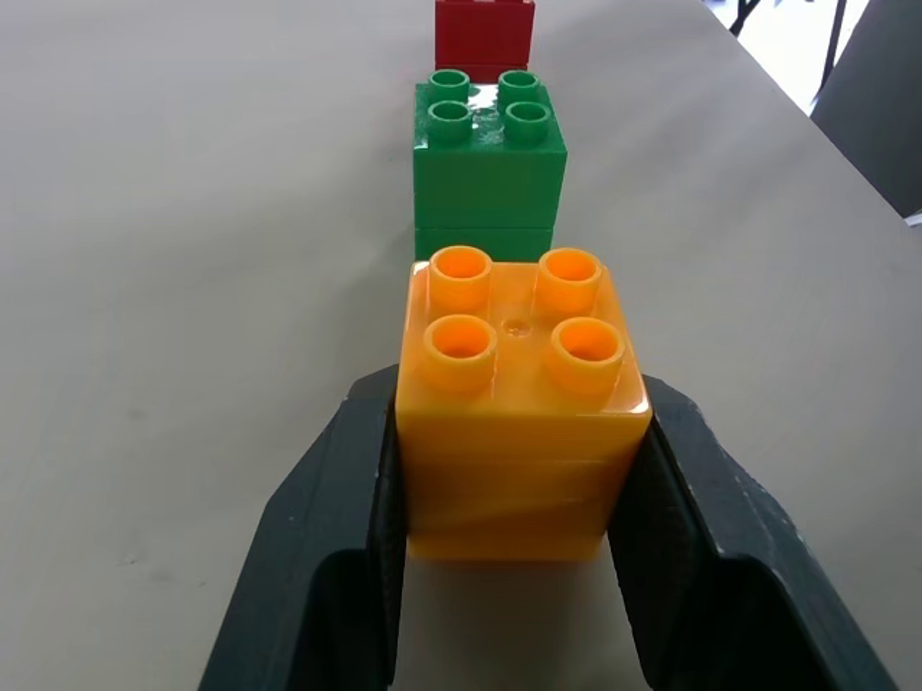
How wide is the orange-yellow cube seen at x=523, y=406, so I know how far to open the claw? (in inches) Best guess: 1.2in.
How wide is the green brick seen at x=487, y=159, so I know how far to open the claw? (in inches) Best guess: 1.2in.
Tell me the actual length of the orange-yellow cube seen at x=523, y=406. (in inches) Maybe 1.8in.
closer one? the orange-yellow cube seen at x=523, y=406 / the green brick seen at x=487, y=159 The orange-yellow cube is closest.
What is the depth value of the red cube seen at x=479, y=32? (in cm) Its depth is about 17.6cm.
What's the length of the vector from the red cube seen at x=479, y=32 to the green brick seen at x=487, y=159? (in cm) Straight line: 8.5cm.
